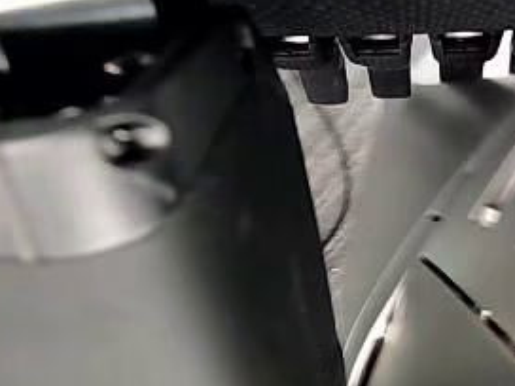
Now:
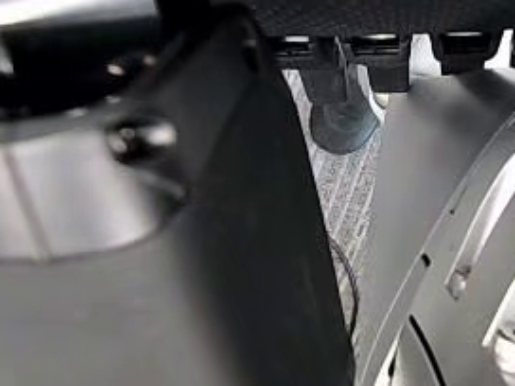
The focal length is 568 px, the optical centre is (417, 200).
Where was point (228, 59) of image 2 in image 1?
on the gripper
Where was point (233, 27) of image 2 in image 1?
on the gripper
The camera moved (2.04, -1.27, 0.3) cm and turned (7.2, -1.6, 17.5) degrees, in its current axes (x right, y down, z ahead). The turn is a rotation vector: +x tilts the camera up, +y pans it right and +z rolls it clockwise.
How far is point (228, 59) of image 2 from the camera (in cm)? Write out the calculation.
Match in image 1: it moves with the camera, so can't triangulate
Depth by eye ≈ 5.5 cm
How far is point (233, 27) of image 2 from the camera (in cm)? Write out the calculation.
Match in image 1: it moves with the camera, so can't triangulate
Depth by eye ≈ 5.8 cm
